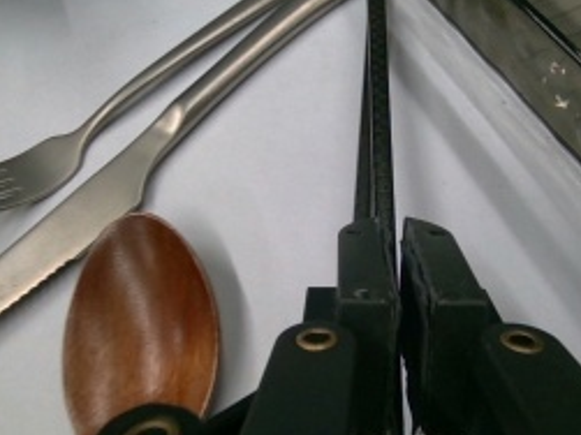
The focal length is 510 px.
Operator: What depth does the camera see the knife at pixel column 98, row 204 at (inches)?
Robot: From where the picture was taken, the knife at pixel column 98, row 204 is about 6 inches away.
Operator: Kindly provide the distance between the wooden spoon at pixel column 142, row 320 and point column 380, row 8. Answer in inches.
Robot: As the crow flies, the wooden spoon at pixel column 142, row 320 to point column 380, row 8 is 5 inches.
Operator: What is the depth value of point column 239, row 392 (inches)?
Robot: The estimated depth of point column 239, row 392 from the camera is 5 inches.
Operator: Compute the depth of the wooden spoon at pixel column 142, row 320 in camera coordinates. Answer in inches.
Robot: The camera sees the wooden spoon at pixel column 142, row 320 at a depth of 5 inches.
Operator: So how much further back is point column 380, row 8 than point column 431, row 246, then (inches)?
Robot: The depth gap between point column 431, row 246 and the farther point column 380, row 8 is 3 inches.
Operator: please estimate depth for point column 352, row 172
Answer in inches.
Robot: The camera is separated from point column 352, row 172 by 6 inches.
